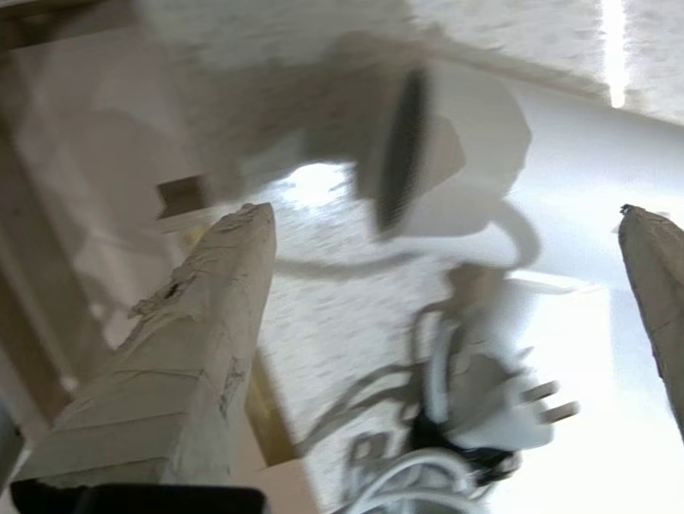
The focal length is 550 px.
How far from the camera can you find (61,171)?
763 millimetres

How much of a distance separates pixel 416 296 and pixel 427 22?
0.117 metres

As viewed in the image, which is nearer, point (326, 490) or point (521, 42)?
point (521, 42)

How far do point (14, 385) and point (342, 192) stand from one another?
594mm

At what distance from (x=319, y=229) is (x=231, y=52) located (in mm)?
76

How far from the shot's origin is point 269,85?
0.212 metres

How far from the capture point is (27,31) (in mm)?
700

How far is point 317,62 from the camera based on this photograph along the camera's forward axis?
211 millimetres

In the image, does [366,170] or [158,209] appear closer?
[366,170]

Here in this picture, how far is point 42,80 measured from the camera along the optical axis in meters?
0.722

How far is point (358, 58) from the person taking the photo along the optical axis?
212 millimetres

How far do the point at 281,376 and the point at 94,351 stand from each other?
0.642 meters

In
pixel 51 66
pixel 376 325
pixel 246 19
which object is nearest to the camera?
pixel 246 19

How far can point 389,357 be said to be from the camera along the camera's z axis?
268 millimetres

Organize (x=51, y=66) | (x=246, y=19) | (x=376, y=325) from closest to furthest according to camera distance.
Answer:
1. (x=246, y=19)
2. (x=376, y=325)
3. (x=51, y=66)

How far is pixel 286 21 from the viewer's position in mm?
205

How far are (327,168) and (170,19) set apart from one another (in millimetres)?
76

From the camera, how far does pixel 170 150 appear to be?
0.765 m

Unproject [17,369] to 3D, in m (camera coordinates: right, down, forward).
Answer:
(-0.364, 0.127, 0.669)

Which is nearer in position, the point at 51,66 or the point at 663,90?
the point at 663,90

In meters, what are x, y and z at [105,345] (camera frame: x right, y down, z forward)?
(-0.338, 0.127, 0.841)

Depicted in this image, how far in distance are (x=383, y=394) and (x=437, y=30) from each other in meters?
0.168

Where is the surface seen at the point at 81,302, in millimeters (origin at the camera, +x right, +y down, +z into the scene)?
(-357, 63, 809)
